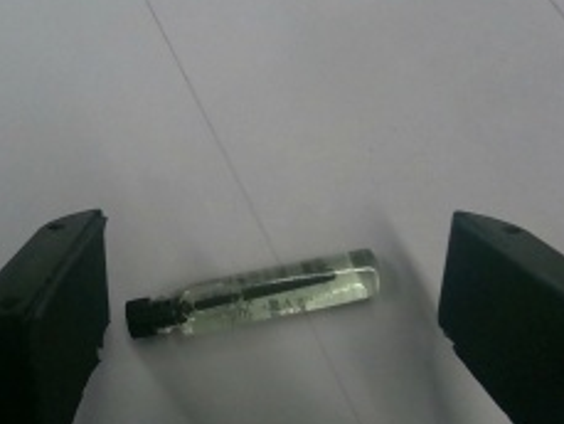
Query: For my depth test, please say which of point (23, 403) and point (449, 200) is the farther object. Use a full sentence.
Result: Out of point (23, 403) and point (449, 200), the one further from the camera is point (449, 200).
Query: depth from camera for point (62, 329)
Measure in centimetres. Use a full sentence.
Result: Along the camera's viewing axis, point (62, 329) is 7.0 centimetres out.
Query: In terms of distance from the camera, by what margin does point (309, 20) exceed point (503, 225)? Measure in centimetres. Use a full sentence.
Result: The range offset of point (309, 20) beyond point (503, 225) is 5.0 centimetres.
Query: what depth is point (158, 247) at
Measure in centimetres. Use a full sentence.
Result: The z-distance from the camera to point (158, 247) is 11.9 centimetres.
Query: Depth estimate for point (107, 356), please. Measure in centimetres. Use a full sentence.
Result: Looking through the camera, point (107, 356) is about 11.0 centimetres away.
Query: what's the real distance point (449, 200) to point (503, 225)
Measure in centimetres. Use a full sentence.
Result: The estimated distance from point (503, 225) to point (449, 200) is 3.7 centimetres.
